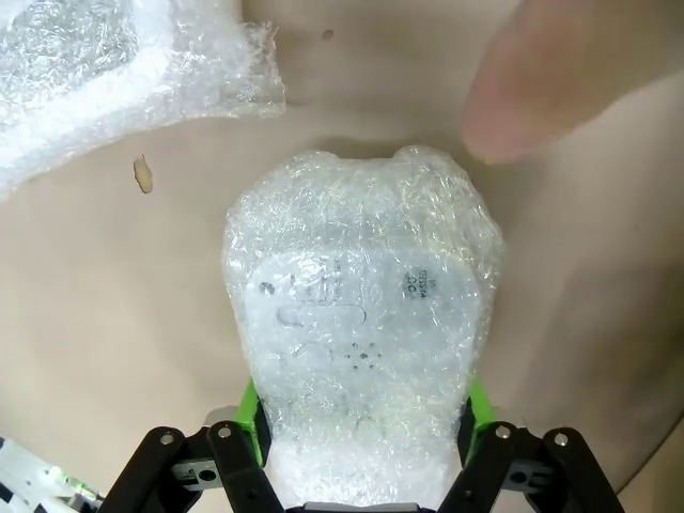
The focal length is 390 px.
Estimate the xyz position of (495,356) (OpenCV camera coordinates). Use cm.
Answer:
(7.2, 4.3, 17.0)

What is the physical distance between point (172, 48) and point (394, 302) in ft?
0.29

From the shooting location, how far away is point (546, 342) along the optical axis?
0.16 meters

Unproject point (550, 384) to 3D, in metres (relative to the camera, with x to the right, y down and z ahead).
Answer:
(0.108, 0.061, 0.175)

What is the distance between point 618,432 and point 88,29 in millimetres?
324

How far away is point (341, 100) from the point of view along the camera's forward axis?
0.428 ft

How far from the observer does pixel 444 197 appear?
96 millimetres

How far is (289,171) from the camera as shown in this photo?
10.5 cm

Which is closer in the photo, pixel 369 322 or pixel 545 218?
pixel 369 322

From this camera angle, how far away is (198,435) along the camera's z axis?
0.323ft

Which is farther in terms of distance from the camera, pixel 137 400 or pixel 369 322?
pixel 137 400

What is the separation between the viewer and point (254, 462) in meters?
0.09

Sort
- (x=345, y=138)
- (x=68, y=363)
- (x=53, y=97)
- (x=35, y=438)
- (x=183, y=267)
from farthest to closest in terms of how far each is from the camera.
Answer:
(x=35, y=438)
(x=68, y=363)
(x=183, y=267)
(x=345, y=138)
(x=53, y=97)

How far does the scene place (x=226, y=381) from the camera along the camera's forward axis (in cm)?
19.8

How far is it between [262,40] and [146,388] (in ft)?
0.69

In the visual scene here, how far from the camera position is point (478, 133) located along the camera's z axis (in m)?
0.13

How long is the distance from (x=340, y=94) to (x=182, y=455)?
12.7 centimetres

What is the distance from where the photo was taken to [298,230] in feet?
0.32

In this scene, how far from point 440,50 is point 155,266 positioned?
15.5 cm

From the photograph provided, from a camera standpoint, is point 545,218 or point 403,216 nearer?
point 403,216

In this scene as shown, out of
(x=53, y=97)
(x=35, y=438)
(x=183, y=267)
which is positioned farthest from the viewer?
(x=35, y=438)

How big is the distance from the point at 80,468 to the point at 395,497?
1.202 feet

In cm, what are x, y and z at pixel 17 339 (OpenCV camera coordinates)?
(-25.2, 5.7, 22.2)
